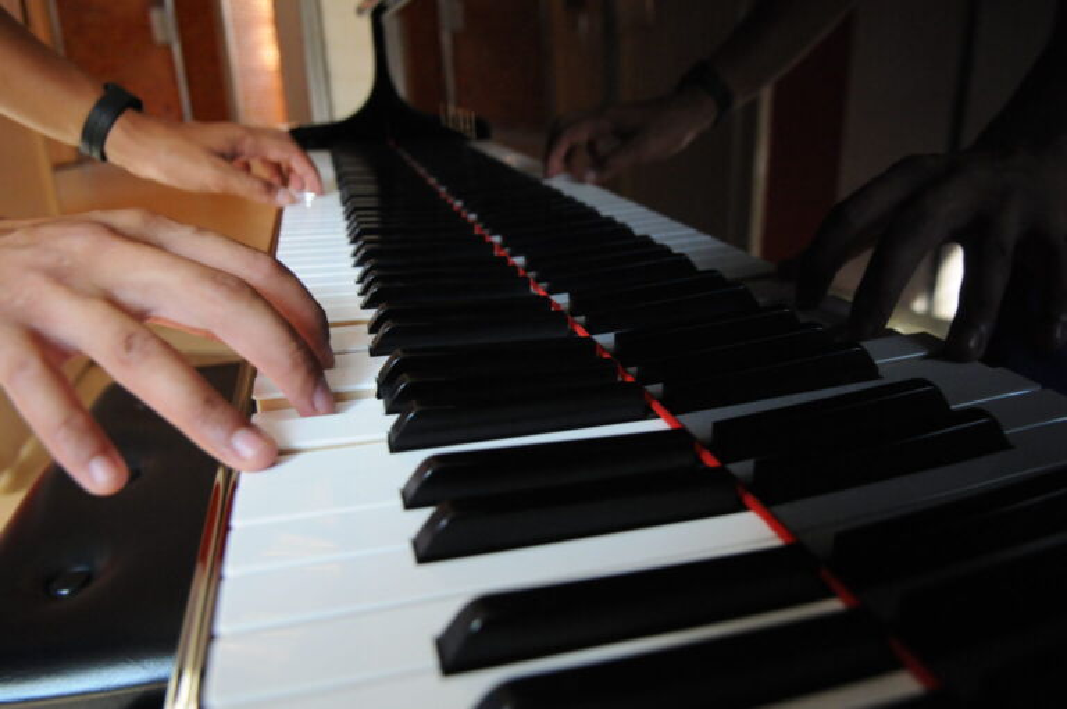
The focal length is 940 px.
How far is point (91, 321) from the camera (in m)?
0.27
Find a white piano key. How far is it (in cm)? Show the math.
Pixel: (468, 572)
Edge pixels: (218, 605), (773, 534)
Apparent size = sqrt((773 - 218)**2 + (605 - 534)**2) = 560 px
Real size ~ 13.9 cm
Distance = focal length * real size / apparent size = 940 * 13.9 / 560 = 23.3 cm
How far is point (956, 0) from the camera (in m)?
0.78
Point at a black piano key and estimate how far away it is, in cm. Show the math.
Pixel: (625, 608)
Edge pixels: (436, 644), (817, 572)
Apparent size = sqrt((817 - 436)**2 + (644 - 572)**2) = 388 px
Real size ~ 8.9 cm
Distance = focal length * real size / apparent size = 940 * 8.9 / 388 = 21.6 cm
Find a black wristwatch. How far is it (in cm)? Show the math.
Pixel: (106, 118)
Edge pixels: (84, 153), (124, 89)
Apparent size = sqrt((124 - 84)**2 + (153 - 89)**2) = 75 px
Real size ~ 5.0 cm
Distance = focal length * real size / apparent size = 940 * 5.0 / 75 = 62.7 cm
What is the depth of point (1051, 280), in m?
0.34
